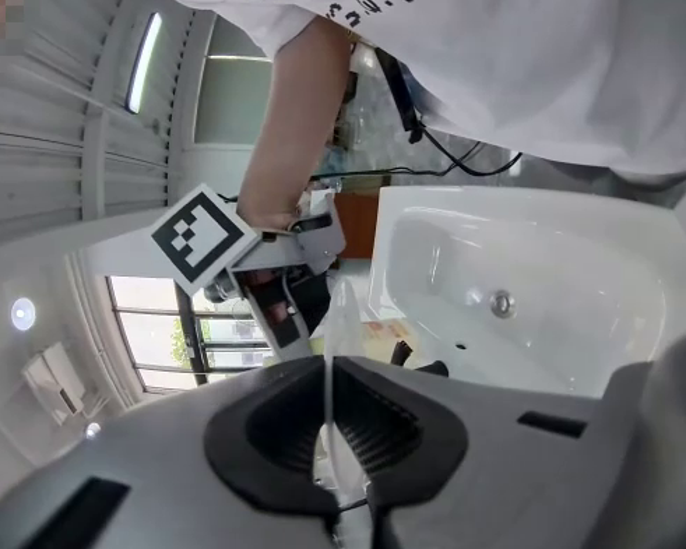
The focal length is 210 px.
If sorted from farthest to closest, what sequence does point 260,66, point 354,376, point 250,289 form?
point 260,66 → point 250,289 → point 354,376

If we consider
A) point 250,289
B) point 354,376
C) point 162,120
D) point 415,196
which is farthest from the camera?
point 162,120

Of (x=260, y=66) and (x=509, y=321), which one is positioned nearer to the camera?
(x=509, y=321)

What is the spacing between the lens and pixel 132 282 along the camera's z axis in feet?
10.503

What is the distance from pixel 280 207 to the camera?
193 millimetres

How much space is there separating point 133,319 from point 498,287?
5877 millimetres

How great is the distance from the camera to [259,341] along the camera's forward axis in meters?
4.574

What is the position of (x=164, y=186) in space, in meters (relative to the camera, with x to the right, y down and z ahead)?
(-2.899, -1.390, 2.565)

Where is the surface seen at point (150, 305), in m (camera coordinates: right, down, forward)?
(-4.076, 0.754, 3.485)

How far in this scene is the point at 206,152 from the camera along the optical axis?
2.778 metres

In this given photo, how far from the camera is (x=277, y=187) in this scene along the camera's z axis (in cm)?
18.6

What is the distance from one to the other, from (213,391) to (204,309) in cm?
490.6

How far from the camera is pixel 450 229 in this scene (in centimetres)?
45.2

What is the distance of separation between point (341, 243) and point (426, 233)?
37.3 centimetres

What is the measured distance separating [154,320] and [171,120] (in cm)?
405.2

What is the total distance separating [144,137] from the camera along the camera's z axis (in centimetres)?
173.1

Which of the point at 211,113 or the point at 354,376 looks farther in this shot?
the point at 211,113

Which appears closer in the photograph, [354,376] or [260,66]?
[354,376]

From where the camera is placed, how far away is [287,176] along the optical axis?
0.186 meters

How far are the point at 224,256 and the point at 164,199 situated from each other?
3.948m

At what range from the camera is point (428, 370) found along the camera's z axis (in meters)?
0.363

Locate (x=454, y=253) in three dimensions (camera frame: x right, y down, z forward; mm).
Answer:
(266, -46, 472)

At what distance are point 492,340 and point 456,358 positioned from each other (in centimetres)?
8.7
